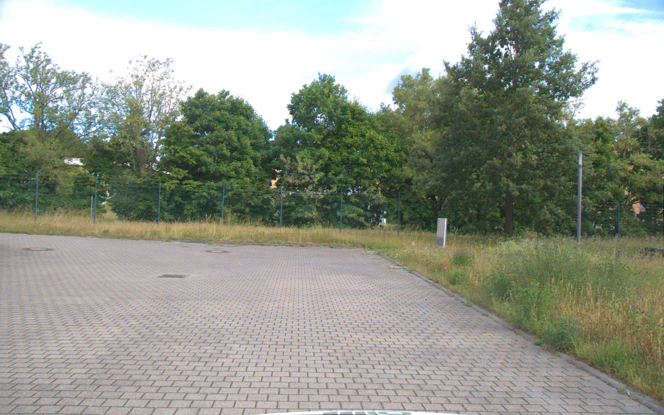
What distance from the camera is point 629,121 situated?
1634 inches

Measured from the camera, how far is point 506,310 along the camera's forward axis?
8.22 metres

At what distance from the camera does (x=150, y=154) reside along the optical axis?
4644cm

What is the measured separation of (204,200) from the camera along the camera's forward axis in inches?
1509

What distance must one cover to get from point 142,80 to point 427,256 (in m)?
29.7

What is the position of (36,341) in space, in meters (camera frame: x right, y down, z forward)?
(-3.21, 1.39, 5.96)

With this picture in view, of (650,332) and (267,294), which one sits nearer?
(650,332)

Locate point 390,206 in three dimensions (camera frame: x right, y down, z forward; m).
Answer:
(3.87, 0.14, 40.25)

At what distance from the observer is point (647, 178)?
41.3 metres

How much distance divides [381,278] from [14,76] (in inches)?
1558

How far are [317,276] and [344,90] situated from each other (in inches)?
1281

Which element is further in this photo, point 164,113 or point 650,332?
point 164,113

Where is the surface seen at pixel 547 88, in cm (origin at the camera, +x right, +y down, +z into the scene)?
(949, -496, 2520)

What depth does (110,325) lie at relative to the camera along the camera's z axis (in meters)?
6.97

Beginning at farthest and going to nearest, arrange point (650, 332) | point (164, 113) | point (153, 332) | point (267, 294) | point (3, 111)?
point (164, 113)
point (3, 111)
point (267, 294)
point (153, 332)
point (650, 332)

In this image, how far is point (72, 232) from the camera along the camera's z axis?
22.5 meters

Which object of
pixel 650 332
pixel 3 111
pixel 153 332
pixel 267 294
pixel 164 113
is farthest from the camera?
pixel 164 113

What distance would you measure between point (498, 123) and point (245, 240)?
11.6 meters

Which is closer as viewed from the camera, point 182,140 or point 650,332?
point 650,332

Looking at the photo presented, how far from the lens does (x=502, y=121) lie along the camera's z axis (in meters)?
24.0

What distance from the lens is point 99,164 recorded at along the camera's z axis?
1655 inches

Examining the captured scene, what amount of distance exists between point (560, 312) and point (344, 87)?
3833cm

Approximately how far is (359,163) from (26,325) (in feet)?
111
